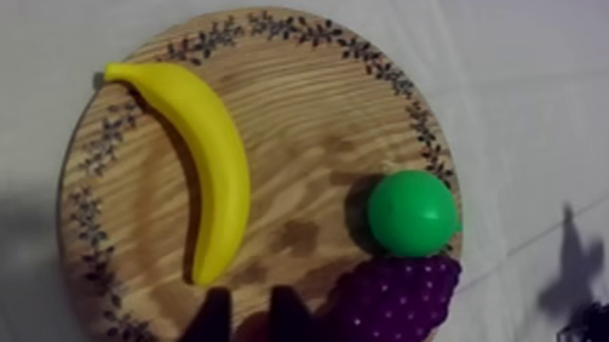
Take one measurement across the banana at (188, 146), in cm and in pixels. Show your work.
True span ≈ 13.3 cm
Endpoints: (153, 63), (235, 254)
Span in pixels = √((235 − 153)² + (254 − 63)²) = 208 px
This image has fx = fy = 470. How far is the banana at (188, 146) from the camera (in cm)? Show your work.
Depth = focal length × true span / span in pixels = 470 × 13.3 / 208 = 30.1 cm
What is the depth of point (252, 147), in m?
0.34
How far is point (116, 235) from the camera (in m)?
0.30
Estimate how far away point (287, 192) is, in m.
0.35
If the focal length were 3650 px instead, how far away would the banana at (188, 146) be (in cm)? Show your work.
Depth = focal length × true span / span in pixels = 3650 × 13.3 / 208 = 233.4 cm
